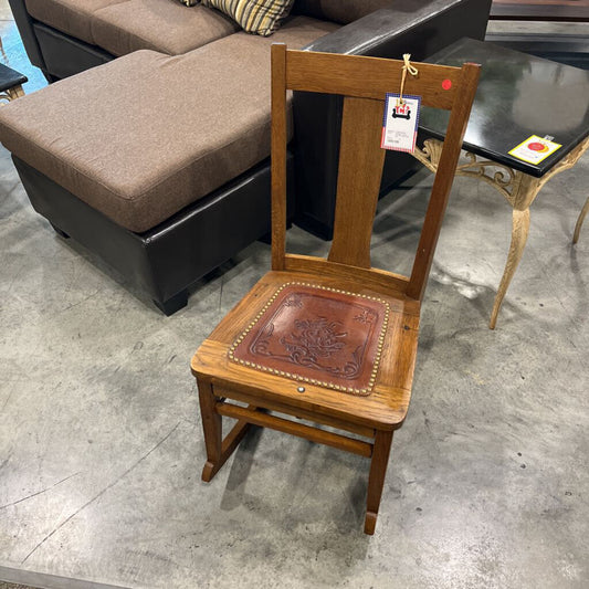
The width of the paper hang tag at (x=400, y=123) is 0.08 m.
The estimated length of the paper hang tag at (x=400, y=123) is 0.12 m.
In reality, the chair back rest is 0.42 m wide.
